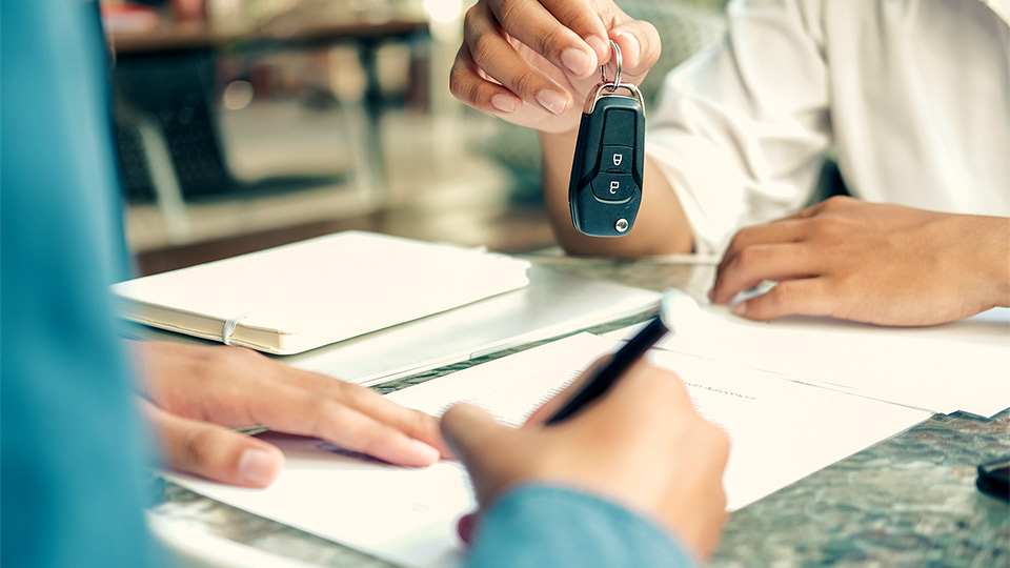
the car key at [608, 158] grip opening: 3.6cm
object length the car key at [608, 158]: 9.9cm
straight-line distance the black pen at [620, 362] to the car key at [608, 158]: 22.2cm
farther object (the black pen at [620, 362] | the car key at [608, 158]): The car key
